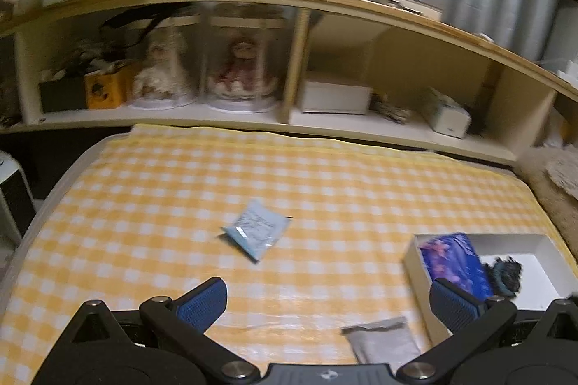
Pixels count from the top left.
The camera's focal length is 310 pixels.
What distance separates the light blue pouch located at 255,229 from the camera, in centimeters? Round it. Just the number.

42

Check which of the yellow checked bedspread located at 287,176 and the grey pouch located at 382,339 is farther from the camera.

yellow checked bedspread

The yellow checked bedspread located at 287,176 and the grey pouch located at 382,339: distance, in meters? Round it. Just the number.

0.32

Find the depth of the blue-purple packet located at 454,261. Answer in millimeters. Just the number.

376

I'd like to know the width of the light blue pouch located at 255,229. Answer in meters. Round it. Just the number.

0.07

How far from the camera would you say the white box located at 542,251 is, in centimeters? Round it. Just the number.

50

